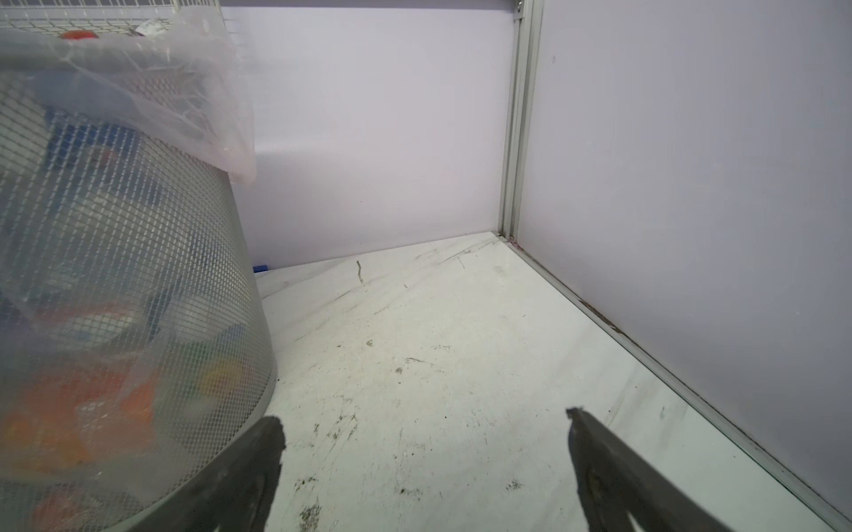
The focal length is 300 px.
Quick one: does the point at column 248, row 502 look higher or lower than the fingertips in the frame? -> lower
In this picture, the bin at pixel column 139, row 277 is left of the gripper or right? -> left
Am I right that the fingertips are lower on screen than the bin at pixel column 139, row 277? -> yes
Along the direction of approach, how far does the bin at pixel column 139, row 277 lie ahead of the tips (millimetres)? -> 89 mm
